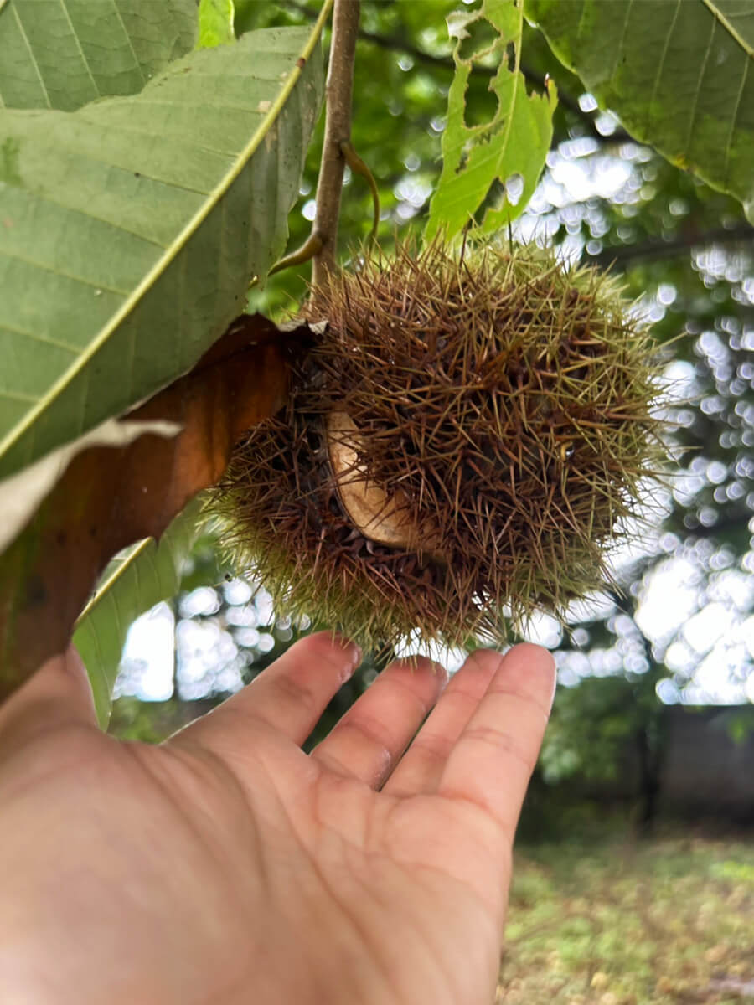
<question>Which is closer to the camera if you compare the green spiny husk located at 452,442 and the spot at pixel 65,197?</question>
<answer>The spot at pixel 65,197</answer>
<question>Distance from the spot at pixel 334,851 to the green spiny husk located at 452,442? No need to be exact.</question>
<answer>9 cm</answer>
<question>Quick one: depth of the spot at pixel 529,334? No need to be exact.</question>
<answer>20 cm</answer>
<question>How far from the camera would you say the spot at pixel 260,43 is? No need to be exact.</question>
<answer>20 cm</answer>
